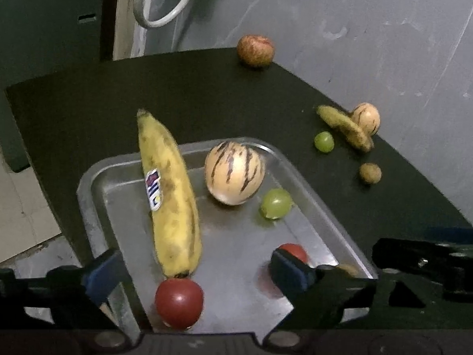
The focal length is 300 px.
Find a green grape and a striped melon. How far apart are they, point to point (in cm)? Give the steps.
Green grape: pixel (276, 204), depth ≈ 25.0 cm
Striped melon: pixel (234, 172), depth ≈ 22.7 cm
Difference in the image plane ≈ 4.8 cm
Depth difference = 25.0 − 22.7 = 2.3 cm
Distance = √(difference in the image plane² + depth difference²) = √(4.8² + 2.3²) = 5.3 cm
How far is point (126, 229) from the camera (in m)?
0.223
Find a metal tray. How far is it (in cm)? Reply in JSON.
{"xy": [102, 184], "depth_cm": 24.2}
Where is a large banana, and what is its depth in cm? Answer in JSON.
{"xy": [172, 200], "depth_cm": 21.2}
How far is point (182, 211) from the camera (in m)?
0.206
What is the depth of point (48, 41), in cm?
87.3
